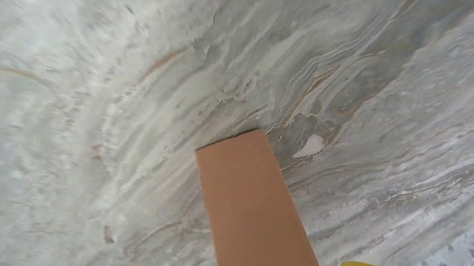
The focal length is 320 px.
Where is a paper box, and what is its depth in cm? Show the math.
Position in the image: (256, 238)
Opposite edges: (219, 262), (307, 239)
Size in the image = sqrt((307 - 219)^2 + (262 - 239)^2) = 91 px
Actual size ≈ 3.9 cm
Distance = focal length * actual size / size in the image = 320 * 3.9 / 91 = 13.7 cm
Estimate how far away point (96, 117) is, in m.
0.146
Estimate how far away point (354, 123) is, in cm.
20.4
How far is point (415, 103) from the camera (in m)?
0.206
